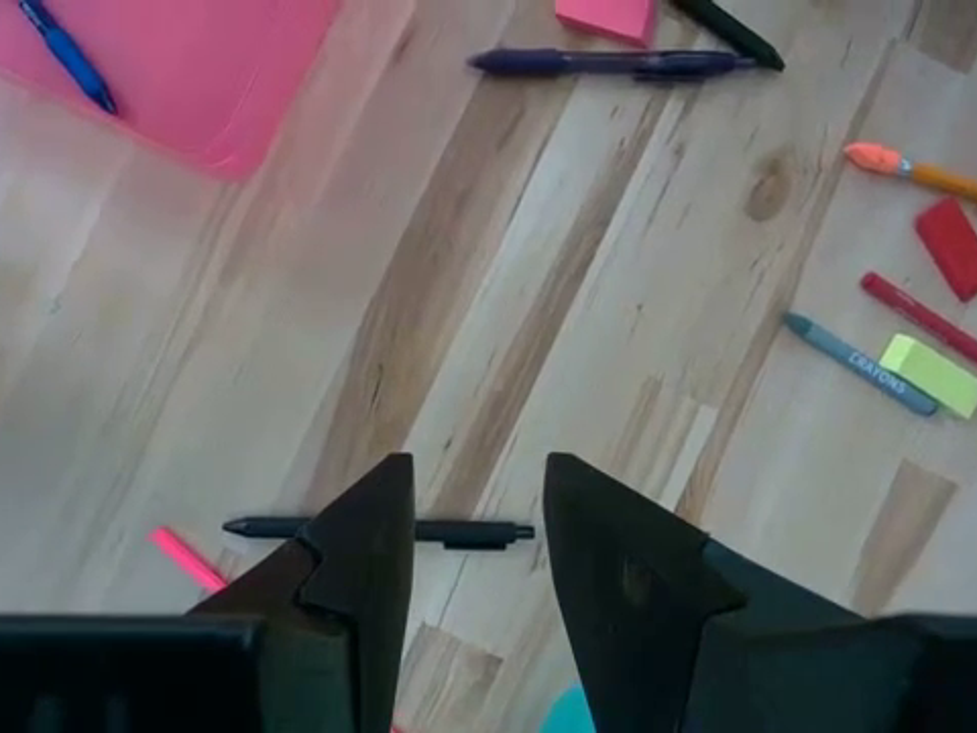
**Question:** For the TCP to reach the blue pen near (66,49), what translation is needed in the TCP frame? (in centimeters)
**Answer:** left 18.1 cm / up 9.3 cm / forward 24.2 cm

**Question:** For the TCP to reach the black pen near (503,62), what translation is needed in the TCP frame? (in centimeters)
**Answer:** right 2.5 cm / up 8.8 cm / forward 25.6 cm

**Question:** Should the end effector go left or right so it's aligned with the grey-blue crayon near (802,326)?
**Answer:** right

**Question:** Suppose you drive the end effector forward by 9.4 cm. Would you still come up short of the grey-blue crayon?
**Answer:** yes

